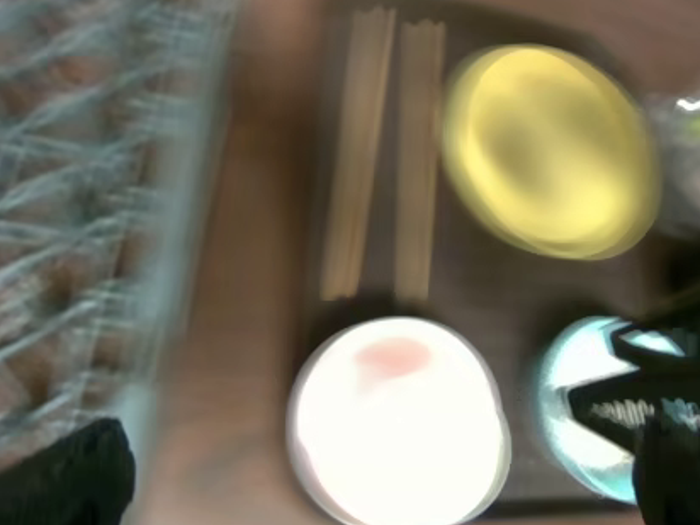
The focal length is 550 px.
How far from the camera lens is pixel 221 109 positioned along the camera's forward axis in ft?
1.301

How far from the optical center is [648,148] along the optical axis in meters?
0.491

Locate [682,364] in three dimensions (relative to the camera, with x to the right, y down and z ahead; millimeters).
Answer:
(112, 34, 180)

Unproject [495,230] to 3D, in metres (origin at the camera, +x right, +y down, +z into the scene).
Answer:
(0.114, -0.025, 0.427)

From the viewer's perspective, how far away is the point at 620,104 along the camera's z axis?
0.491 meters

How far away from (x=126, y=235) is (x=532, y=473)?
1.046ft

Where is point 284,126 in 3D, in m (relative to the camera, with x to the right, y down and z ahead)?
(-0.047, -0.099, 0.404)

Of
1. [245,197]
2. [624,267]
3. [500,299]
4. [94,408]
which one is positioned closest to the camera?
[94,408]

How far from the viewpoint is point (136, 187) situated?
1.171 feet

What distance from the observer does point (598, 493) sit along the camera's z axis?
398mm

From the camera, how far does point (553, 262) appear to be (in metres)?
0.435

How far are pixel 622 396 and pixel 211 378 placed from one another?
9.52 inches

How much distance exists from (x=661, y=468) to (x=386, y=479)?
28.9 cm

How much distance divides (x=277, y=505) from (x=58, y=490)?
0.959ft

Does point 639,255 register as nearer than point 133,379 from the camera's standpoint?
No

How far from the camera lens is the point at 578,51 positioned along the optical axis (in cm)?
49.5

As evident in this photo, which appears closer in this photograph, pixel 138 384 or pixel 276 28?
pixel 138 384

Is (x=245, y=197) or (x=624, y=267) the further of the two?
(x=624, y=267)

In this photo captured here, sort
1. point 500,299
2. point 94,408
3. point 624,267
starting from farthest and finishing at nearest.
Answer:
point 624,267
point 500,299
point 94,408

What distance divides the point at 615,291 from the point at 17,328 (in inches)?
16.81

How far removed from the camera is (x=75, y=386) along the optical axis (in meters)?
0.324

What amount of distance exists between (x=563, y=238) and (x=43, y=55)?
39.5 cm

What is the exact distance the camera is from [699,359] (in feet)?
0.578
